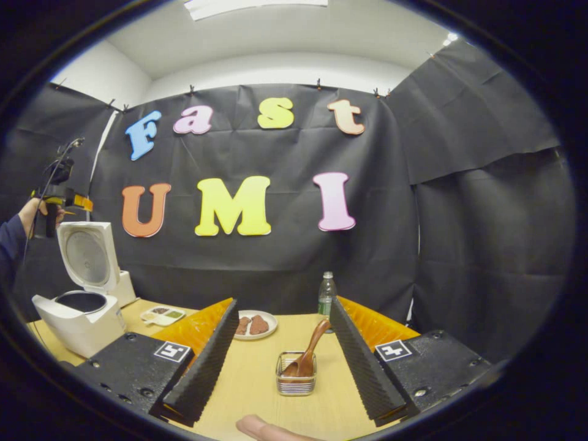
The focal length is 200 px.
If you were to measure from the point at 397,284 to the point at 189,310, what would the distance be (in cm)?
99.1

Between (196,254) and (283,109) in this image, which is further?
(283,109)

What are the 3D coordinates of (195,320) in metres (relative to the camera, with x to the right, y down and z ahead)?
(-0.063, 0.074, 0.100)

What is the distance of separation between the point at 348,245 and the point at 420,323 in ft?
2.134

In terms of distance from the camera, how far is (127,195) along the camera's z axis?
0.710m

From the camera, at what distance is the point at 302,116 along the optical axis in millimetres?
973

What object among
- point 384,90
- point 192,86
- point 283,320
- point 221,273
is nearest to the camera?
point 283,320

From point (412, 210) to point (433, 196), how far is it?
158 millimetres

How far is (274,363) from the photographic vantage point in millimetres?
378

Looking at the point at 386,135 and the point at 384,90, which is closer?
the point at 386,135

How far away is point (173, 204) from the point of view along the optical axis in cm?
80.8

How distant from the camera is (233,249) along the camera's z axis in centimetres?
82.3

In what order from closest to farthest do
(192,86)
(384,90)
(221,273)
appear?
(221,273)
(192,86)
(384,90)

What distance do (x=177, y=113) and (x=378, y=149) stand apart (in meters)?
1.184

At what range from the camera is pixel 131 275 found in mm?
670

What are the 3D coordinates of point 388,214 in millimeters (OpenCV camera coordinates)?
(466, -34, 887)

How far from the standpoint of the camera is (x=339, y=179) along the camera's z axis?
0.897m

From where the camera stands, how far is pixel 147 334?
0.401 m

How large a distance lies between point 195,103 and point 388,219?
1.334 m

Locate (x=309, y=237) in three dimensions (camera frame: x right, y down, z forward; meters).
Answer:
(0.068, 0.083, 0.849)

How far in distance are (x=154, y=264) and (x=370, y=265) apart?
1.028 meters

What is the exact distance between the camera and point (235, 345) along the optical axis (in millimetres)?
459

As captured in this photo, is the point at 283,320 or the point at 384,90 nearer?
the point at 283,320
